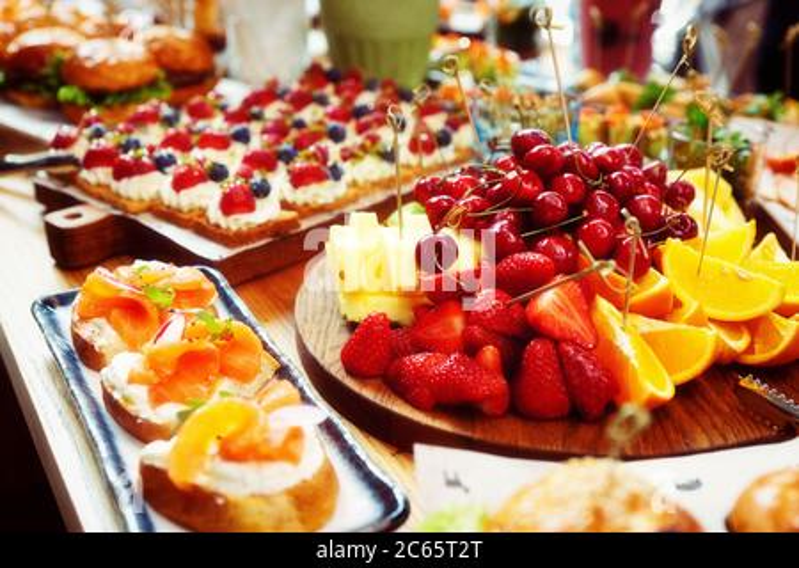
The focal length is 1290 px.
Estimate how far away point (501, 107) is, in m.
1.11
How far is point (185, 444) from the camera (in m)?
0.62
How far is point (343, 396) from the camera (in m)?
0.73
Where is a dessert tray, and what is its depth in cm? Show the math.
Pixel: (125, 449)
Opposite edges: (32, 311), (405, 499)
Span in pixels = sqrt((405 - 32)**2 + (499 - 311)**2) = 418 px
Real span ~ 21.4 cm
Depth = focal length * real span / span in pixels = 1290 * 21.4 / 418 = 66.0 cm
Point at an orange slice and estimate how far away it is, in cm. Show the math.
Pixel: (719, 284)
Opposite edges: (663, 261), (775, 307)
Span in pixels = sqrt((775 - 663)**2 + (307 - 261)**2) = 121 px
Real span ~ 7.1 cm
Depth = focal length * real span / span in pixels = 1290 * 7.1 / 121 = 75.7 cm
